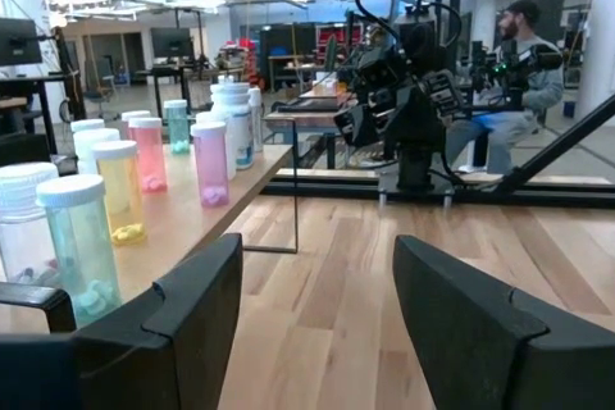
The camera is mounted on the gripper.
Prompt: Along the gripper's pointing direction, would the white cap at pixel column 68, row 191 lie beyond a 9 centimetres advance? Return a boolean.
Response: false

Prompt: can u tell if the white cap at pixel column 68, row 191 is left or right of gripper
Response: left

Prompt: Approach-axis distance from fingertips to the pink-red bottle at pixel column 210, row 130, please.
Response: roughly 19.9 centimetres

Prompt: So is the pink-red bottle at pixel column 210, row 130 left of the fingers, or right of them?
Response: left

